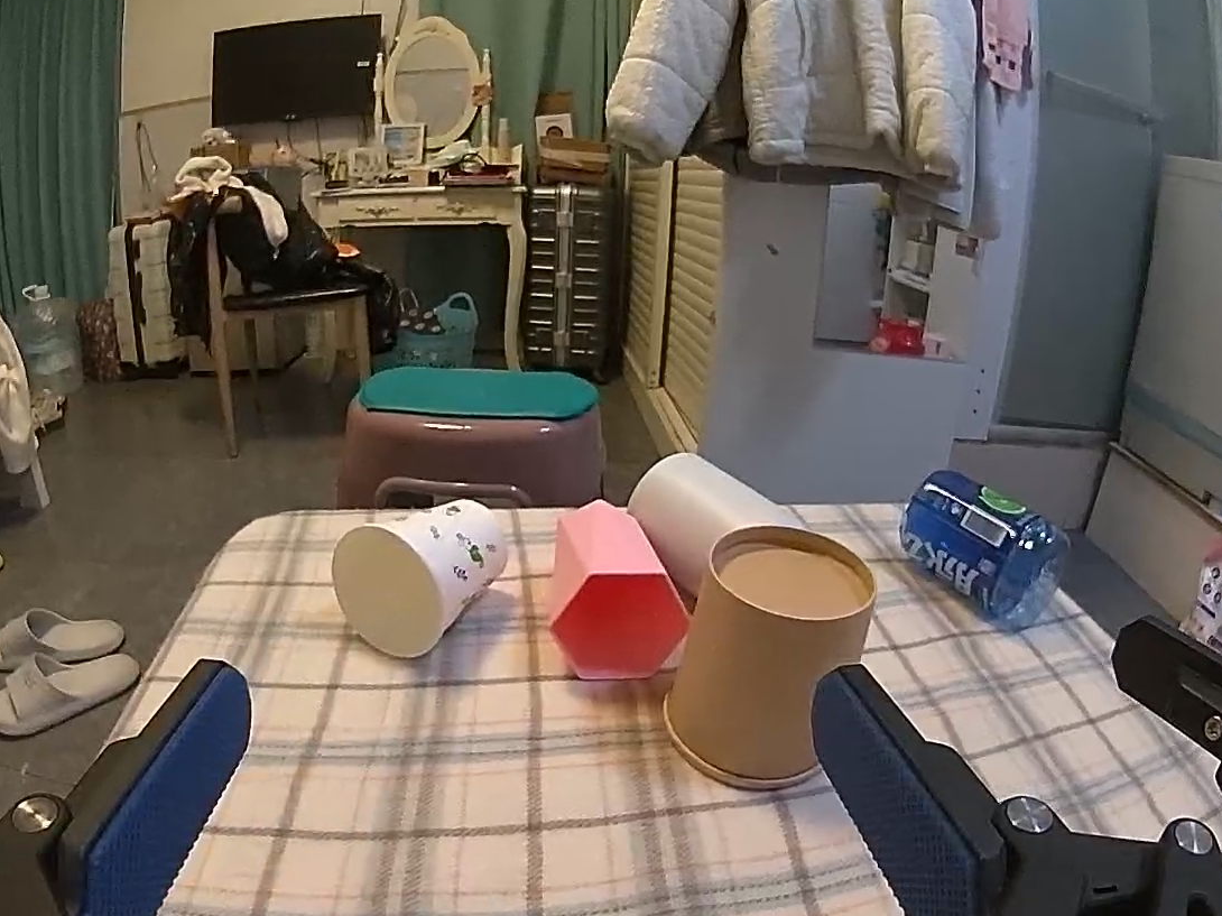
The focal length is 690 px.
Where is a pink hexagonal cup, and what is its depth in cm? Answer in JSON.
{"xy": [618, 609], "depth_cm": 31.7}
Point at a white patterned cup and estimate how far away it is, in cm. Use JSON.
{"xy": [422, 586], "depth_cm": 32.2}
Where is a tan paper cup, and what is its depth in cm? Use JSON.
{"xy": [764, 671], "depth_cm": 24.6}
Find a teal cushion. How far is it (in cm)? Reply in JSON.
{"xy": [477, 395], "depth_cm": 87.4}
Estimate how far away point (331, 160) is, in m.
2.452
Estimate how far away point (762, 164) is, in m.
0.973
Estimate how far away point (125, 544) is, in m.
1.375
